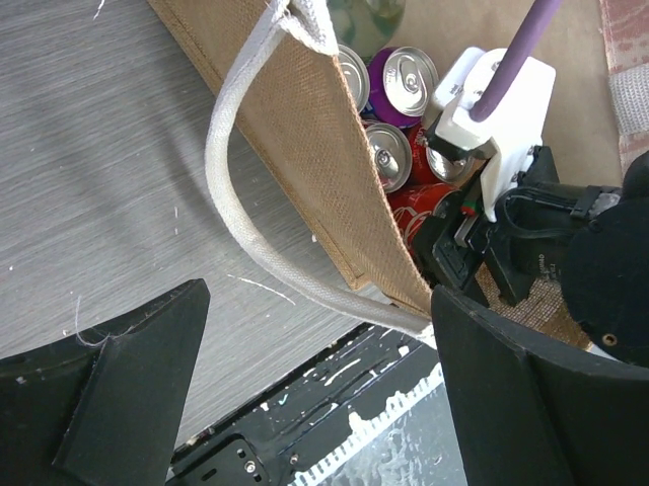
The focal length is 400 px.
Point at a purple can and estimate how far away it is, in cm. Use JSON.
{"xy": [404, 78], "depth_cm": 30.7}
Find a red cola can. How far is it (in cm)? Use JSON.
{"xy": [413, 205], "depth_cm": 30.4}
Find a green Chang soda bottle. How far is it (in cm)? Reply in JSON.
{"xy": [366, 24], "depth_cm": 28.2}
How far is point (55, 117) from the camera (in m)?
0.312
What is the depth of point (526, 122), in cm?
20.0
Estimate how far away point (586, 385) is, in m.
0.063
